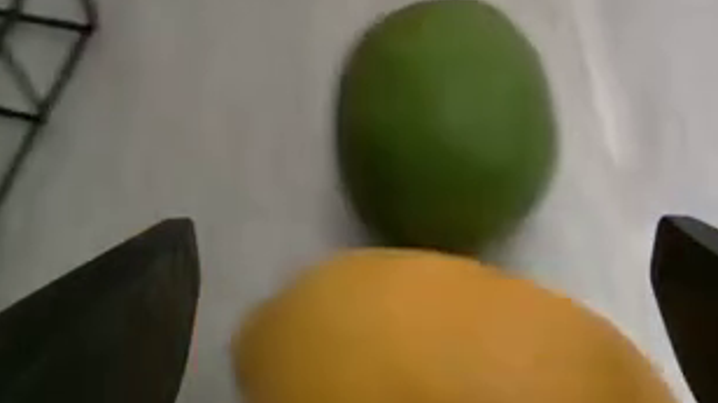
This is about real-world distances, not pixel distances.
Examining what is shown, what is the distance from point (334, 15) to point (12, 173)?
94mm

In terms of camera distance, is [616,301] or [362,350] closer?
[362,350]

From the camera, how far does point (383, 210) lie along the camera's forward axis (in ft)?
0.478

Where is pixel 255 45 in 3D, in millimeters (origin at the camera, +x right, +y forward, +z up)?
(-28, 200, 42)

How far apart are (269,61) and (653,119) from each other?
97mm

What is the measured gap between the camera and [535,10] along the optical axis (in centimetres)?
19.2

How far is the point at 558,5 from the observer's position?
0.630 feet

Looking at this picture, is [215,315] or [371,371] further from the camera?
[215,315]

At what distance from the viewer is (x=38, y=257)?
0.182m

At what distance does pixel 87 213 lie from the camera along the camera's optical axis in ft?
0.608

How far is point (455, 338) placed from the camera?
107 mm

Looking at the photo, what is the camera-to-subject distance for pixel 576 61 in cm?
18.4

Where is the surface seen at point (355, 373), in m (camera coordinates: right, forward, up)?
(-0.001, 0.108, -0.024)

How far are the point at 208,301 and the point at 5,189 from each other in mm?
65

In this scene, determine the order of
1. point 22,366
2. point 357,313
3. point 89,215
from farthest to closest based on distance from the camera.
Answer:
point 89,215 → point 357,313 → point 22,366

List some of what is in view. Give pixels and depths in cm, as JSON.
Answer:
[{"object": "yellow fruit", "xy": [469, 397], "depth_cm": 10.3}, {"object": "lime", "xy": [446, 122], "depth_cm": 13.3}]

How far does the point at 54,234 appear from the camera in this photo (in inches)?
7.26

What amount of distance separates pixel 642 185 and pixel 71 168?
139mm
